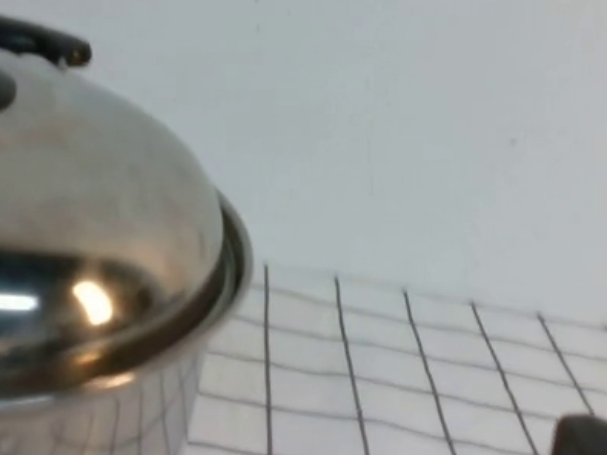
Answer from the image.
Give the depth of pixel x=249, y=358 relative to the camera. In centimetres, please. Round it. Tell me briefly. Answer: Estimated at 50 centimetres.
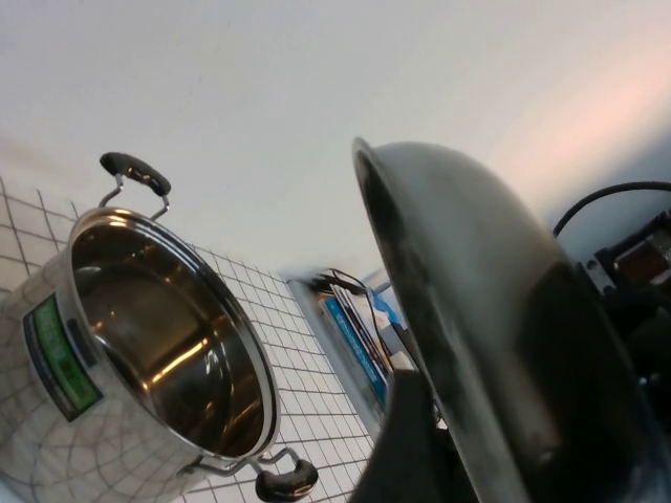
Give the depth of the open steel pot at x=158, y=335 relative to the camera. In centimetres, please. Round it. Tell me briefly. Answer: Estimated at 56 centimetres.
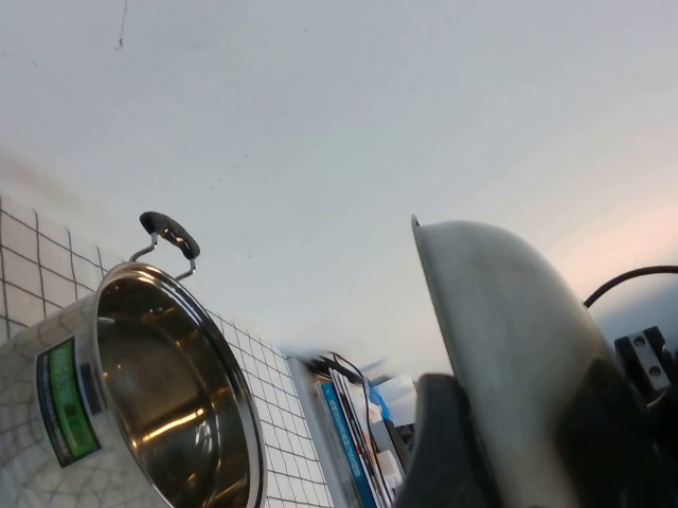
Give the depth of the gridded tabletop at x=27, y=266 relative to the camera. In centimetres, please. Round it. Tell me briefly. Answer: Estimated at 63 centimetres.
